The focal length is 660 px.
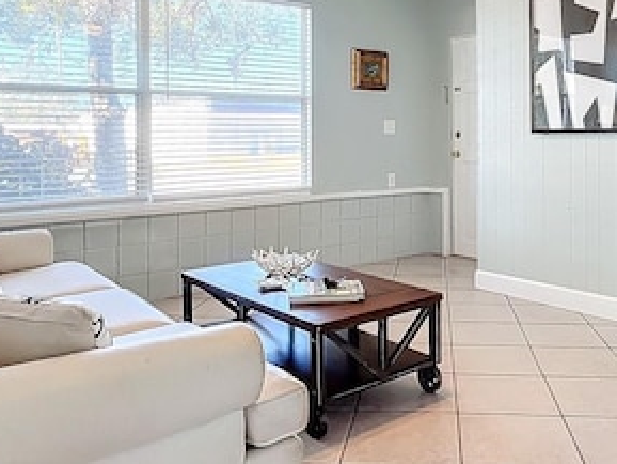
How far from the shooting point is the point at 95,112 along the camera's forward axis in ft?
13.5

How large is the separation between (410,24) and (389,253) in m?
1.94

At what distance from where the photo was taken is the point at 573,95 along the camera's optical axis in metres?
3.68

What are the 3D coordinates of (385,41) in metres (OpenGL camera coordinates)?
(0.64, 1.56, -5.33)

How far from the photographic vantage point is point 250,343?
1545 mm

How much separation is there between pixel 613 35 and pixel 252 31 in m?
2.42

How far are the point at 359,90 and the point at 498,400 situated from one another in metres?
3.18

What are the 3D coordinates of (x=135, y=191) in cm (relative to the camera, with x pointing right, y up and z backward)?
(-106, 26, -430)

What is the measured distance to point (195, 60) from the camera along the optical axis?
445 centimetres

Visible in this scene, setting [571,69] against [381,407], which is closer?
[381,407]

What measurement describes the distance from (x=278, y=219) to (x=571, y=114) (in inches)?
84.5

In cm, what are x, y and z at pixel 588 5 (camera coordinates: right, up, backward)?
(158, 128, -353)

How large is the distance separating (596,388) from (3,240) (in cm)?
273

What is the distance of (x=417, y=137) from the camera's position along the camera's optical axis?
5.63 meters

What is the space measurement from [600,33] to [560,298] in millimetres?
1571

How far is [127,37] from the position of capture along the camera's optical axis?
4170 mm

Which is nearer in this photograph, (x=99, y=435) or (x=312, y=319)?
(x=99, y=435)

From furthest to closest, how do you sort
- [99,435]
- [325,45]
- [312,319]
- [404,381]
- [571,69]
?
[325,45] → [571,69] → [404,381] → [312,319] → [99,435]

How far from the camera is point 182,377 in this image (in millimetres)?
1432

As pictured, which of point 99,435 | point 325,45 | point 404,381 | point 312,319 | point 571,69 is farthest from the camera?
point 325,45

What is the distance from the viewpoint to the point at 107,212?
413 cm

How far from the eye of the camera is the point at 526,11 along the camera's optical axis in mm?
3930
